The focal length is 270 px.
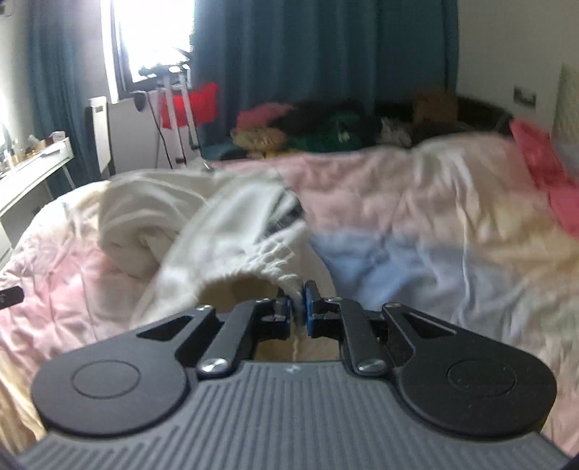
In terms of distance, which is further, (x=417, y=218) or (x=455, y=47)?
(x=455, y=47)

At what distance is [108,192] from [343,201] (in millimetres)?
426

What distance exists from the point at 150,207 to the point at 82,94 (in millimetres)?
2064

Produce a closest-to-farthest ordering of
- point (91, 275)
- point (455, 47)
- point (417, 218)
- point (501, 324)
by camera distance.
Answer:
point (501, 324) < point (91, 275) < point (417, 218) < point (455, 47)

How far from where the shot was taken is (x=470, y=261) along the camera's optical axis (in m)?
0.356

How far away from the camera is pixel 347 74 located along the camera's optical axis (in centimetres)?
145.6

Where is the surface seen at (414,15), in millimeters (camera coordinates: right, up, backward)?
(785, 1379, -1213)

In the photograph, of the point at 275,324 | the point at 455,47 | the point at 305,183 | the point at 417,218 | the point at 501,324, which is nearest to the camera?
the point at 275,324

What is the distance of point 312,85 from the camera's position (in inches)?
59.14

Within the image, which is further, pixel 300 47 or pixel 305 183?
pixel 300 47

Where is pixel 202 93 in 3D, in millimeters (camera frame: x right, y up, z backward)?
(-465, 676, -1193)

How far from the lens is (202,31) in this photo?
4.199 feet

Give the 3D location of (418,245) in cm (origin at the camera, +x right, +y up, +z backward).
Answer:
(19.7, -3.1, -39.6)

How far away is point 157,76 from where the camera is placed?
3.172 ft

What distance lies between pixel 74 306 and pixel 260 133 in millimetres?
1229

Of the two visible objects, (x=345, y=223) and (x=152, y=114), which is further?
(x=152, y=114)

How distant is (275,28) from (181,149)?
0.936m

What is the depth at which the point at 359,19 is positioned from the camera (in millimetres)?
1262

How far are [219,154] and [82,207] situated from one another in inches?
36.89

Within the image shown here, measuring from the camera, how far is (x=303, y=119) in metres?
1.320

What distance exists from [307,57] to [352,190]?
129.3 cm

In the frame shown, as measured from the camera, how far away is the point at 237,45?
1366 millimetres

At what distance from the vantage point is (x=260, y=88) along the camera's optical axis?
1511 mm
